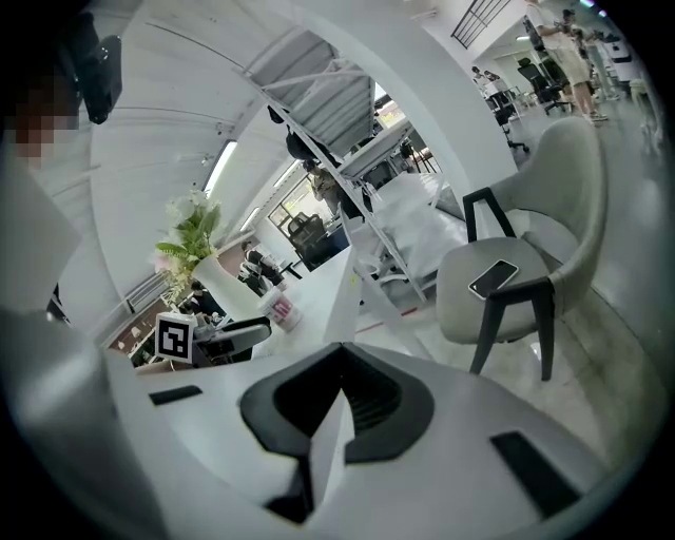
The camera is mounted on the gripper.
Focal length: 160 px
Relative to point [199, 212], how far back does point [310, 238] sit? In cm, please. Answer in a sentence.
Depth difference is 164.8 centimeters.

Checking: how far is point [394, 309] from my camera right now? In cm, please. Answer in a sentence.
That's 51.4 centimeters.

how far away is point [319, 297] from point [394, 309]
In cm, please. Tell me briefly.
Around 31.0 centimeters, point to point.

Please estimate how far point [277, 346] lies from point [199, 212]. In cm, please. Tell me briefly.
Around 29.8 centimeters, point to point.

